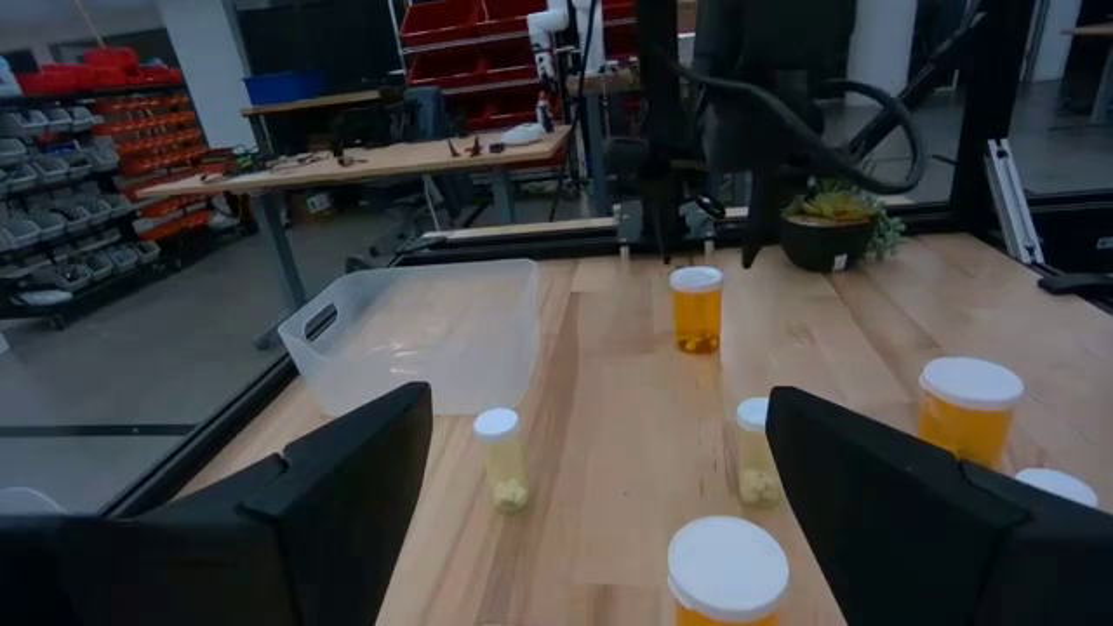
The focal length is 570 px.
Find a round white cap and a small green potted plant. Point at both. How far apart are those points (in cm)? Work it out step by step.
Round white cap: at (496, 423), depth ≈ 32.7 cm
Small green potted plant: at (840, 226), depth ≈ 57.9 cm
Offset in the image plane ≈ 36.2 cm
Depth offset = 57.9 − 32.7 = 25.2 cm
Total distance = √(offset in the image plane² + depth offset²) = √(36.2² + 25.2²) = 44.1 cm
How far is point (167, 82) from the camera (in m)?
3.91
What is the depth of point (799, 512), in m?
0.10
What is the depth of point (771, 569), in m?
0.21
